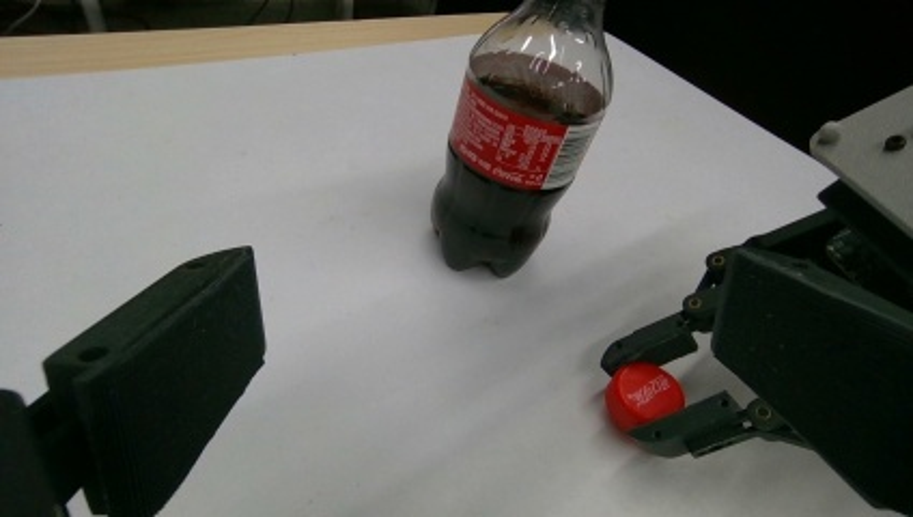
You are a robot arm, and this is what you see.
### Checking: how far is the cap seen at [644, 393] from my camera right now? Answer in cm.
It's about 19.6 centimeters away.

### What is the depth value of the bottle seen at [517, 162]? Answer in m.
It's about 0.199 meters away.

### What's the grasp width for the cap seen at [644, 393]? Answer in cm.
About 3.1 centimeters.

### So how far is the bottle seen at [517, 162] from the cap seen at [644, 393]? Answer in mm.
I get 111 millimeters.

